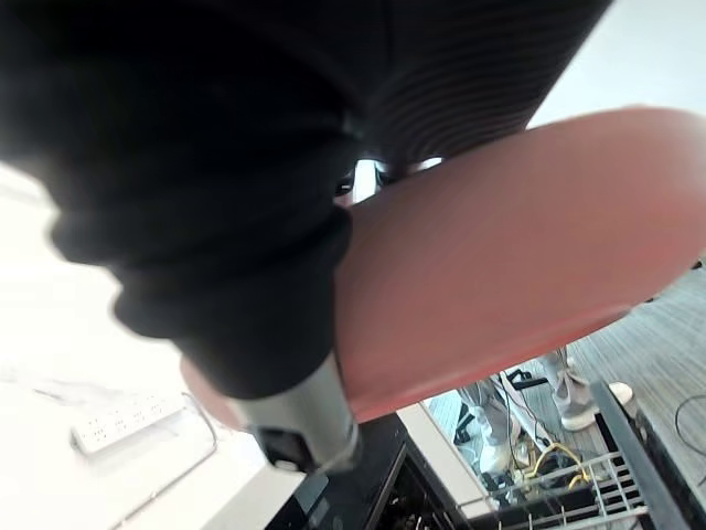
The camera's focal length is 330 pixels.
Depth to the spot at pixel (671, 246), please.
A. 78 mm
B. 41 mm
A
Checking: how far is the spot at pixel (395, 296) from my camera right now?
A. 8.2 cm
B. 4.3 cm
A
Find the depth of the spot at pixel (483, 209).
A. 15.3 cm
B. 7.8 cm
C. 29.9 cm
B
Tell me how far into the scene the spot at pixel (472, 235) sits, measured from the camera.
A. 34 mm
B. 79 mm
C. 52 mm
B
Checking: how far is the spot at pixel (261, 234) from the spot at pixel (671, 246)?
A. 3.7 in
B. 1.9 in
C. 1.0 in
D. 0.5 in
A
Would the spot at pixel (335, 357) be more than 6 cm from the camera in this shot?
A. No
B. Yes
B
